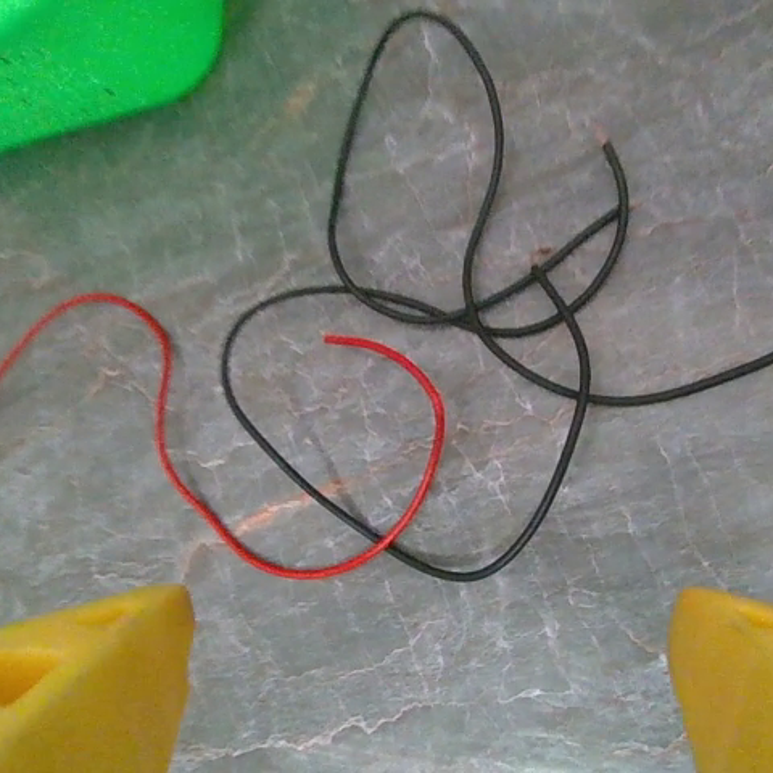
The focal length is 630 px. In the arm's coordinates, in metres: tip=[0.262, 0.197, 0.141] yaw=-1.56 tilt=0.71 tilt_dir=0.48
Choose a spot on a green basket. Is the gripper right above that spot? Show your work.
Green basket: at (8, 73)
Where the gripper would land: (572, 546)
Gap right in the image ≈ -0.192 m
Gap up in the image ≈ 0.176 m
Image right, in the arm's axes = (cos(yaw), sin(yaw)) = (cos(-1.56), sin(-1.56)) = (0.011, -1.000)
Image up, in the arm's axes = (-sin(yaw), cos(yaw)) = (1.000, 0.011)
Move = gap right × image right + gap up × image up = -0.192 × (0.011, -1.000) + 0.176 × (1.000, 0.011) = (0.174, 0.194) m
New position = tip + move = (0.262, 0.197) + (0.174, 0.194) = (0.436, 0.391) m
Distance to move = √(0.174² + 0.194²) = 0.261 m
Lined up (within 0.02 m)? 0.261 ≥ 0.02, so no
